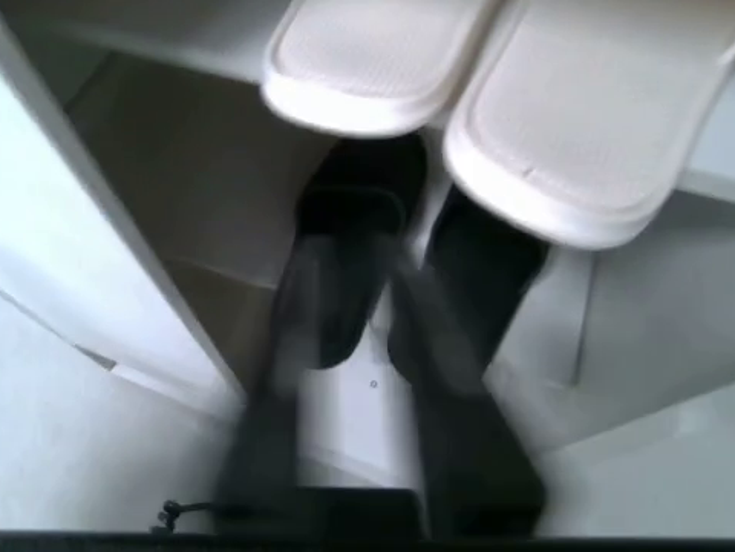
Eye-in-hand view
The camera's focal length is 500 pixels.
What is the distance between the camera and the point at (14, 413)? around 71.4 cm
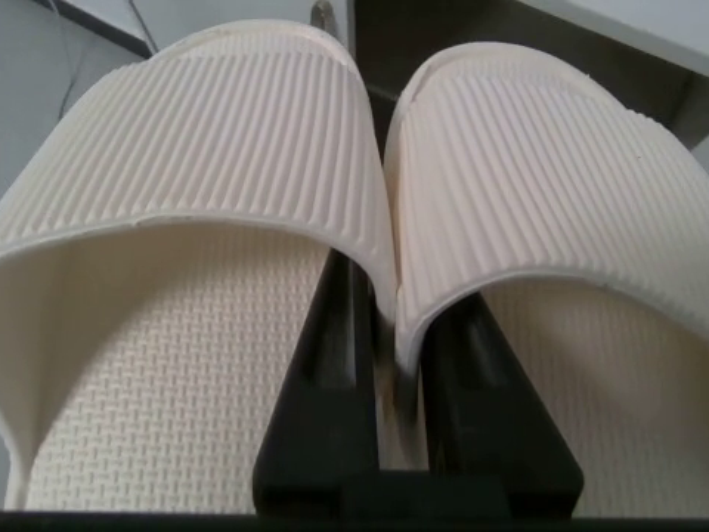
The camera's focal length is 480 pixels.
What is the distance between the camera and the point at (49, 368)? around 17.5 cm
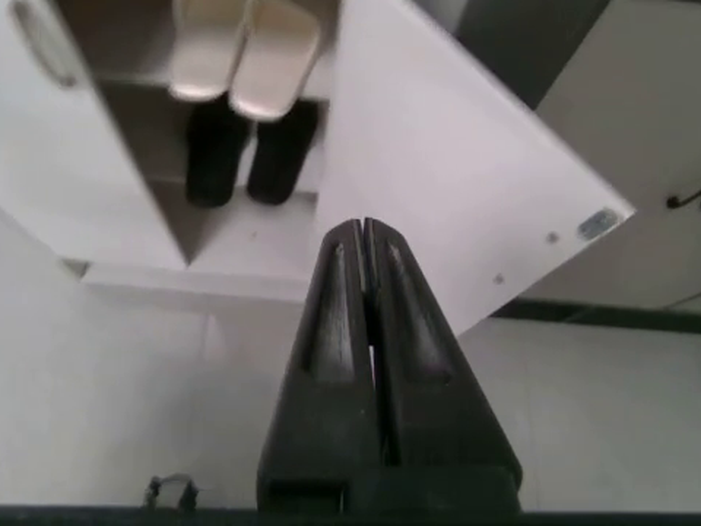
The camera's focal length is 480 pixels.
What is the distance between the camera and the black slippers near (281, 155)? around 77.8 cm
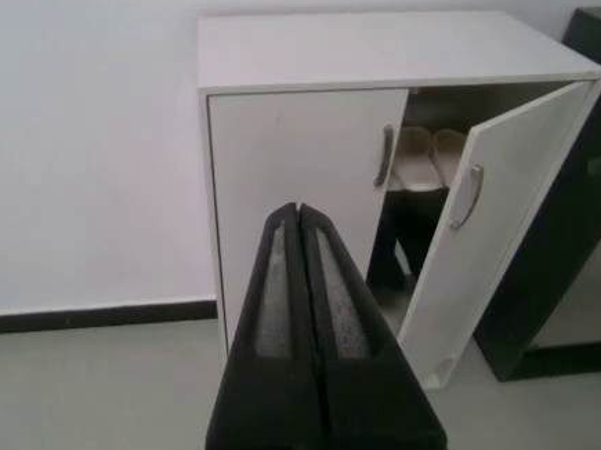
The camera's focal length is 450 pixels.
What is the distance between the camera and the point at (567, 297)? around 90.7 cm
